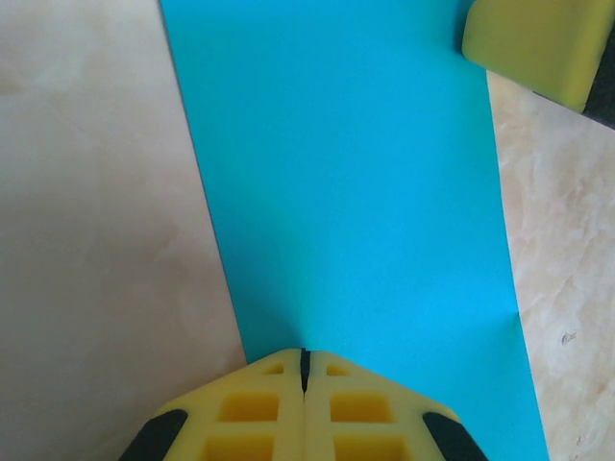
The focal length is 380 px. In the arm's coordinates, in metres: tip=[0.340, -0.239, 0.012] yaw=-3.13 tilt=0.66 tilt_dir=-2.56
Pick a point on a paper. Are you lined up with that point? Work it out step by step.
Paper: pixel (356, 192)
Where the gripper would land if it went straight down: (299, 367)
Error right in the picture ≈ 0.017 m
Error up in the picture ≈ 0.045 m
Picture right, in the arm's axes = (cos(yaw), sin(yaw)) = (cos(-3.13), sin(-3.13)) = (-1.000, -0.012)
Picture up, in the arm's axes = (-sin(yaw), cos(yaw)) = (0.012, -1.000)
Move = error right × picture right + error up × picture up = 0.017 × (-1.000, -0.012) + 0.045 × (0.012, -1.000) = (-0.016, -0.045) m
New position = tip + move = (0.340, -0.239) + (-0.016, -0.045) = (0.324, -0.284) m
Length of the move = √((-0.016)² + (-0.045)²) = 0.048 m
Lined up (within 0.02 m)? 0.048 ≥ 0.02, so no
